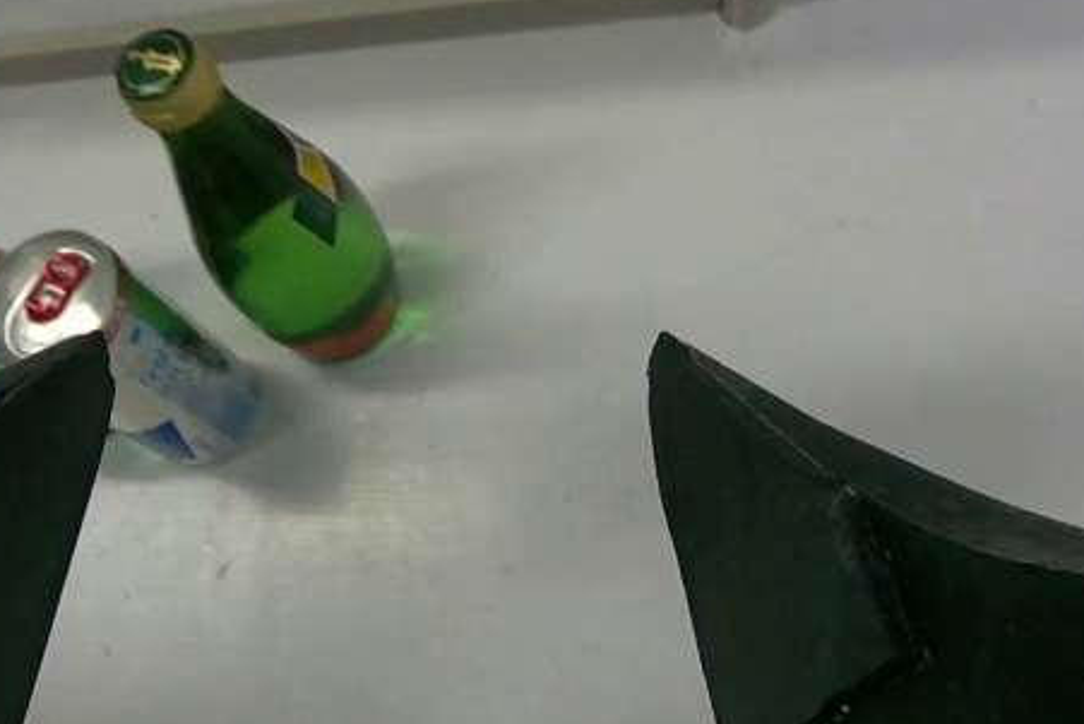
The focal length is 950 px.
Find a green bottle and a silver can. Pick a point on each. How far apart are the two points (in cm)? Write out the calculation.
Green bottle: pixel (289, 239), depth ≈ 33.1 cm
Silver can: pixel (188, 398), depth ≈ 35.9 cm
Difference across the image ≈ 7.3 cm
Depth difference = 35.9 - 33.1 = 2.8 cm
Distance = sqrt(difference across the image^2 + depth difference^2) = sqrt(7.3^2 + 2.8^2) = 7.8 cm
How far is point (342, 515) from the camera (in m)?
0.392
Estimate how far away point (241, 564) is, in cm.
39.3
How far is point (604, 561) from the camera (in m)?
0.361
